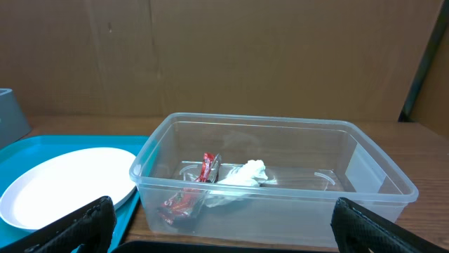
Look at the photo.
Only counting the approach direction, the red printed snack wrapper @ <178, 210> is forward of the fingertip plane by 13 cm.
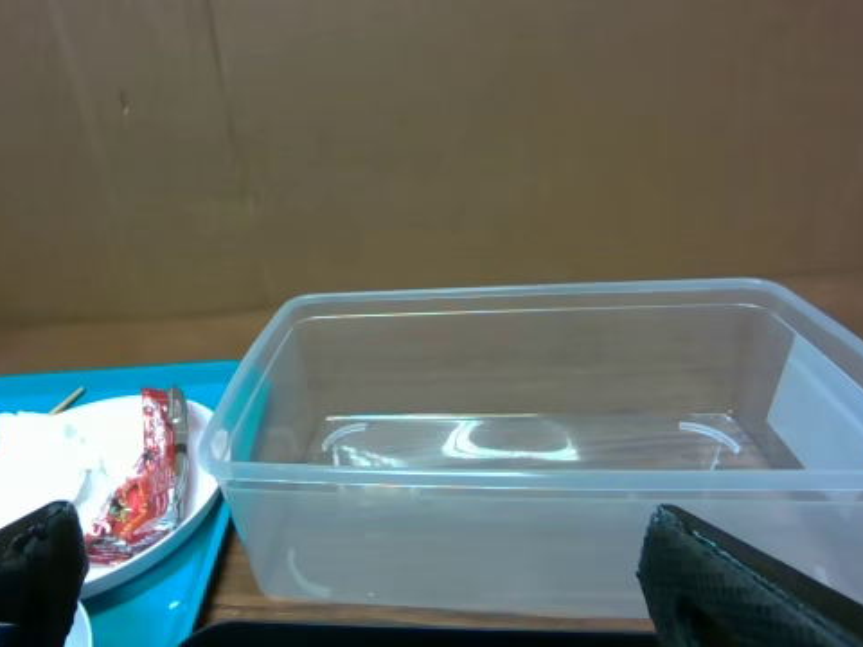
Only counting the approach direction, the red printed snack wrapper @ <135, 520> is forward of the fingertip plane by 19 cm.
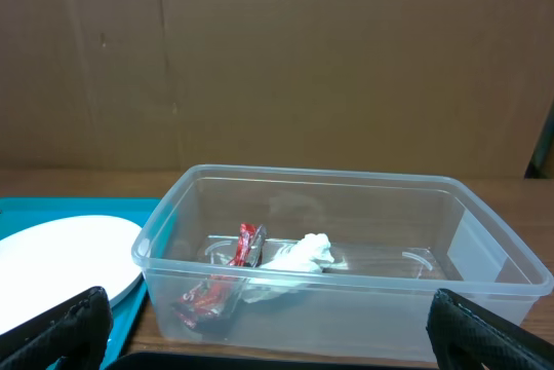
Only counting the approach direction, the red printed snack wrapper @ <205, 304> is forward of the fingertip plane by 13 cm.
